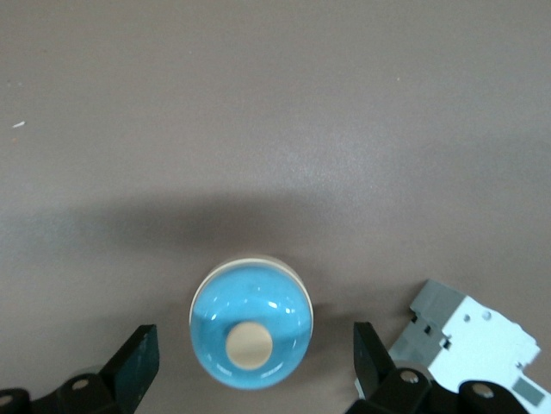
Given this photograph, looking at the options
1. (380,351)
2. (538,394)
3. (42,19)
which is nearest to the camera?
(380,351)

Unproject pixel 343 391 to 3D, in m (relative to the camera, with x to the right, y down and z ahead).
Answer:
(0.037, 0.101, 0.183)

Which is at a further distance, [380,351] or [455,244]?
[455,244]

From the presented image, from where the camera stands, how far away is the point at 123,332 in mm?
178

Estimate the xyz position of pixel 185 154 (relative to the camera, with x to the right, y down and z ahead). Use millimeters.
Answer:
(-49, -28, 176)

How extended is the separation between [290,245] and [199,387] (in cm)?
9.3

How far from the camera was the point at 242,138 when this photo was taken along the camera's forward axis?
0.582ft

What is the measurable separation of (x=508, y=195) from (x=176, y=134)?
184 mm

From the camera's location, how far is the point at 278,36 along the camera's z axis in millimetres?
176

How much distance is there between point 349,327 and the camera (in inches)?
7.19

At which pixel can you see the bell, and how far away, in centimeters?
(250,335), 14.2 centimeters

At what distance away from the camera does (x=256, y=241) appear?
7.07 inches

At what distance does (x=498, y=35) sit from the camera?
180 mm

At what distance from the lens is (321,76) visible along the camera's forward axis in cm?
17.8

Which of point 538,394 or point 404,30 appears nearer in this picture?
point 538,394

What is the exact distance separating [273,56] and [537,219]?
171 millimetres

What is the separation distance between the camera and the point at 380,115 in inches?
7.06

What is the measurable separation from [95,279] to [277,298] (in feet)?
0.33
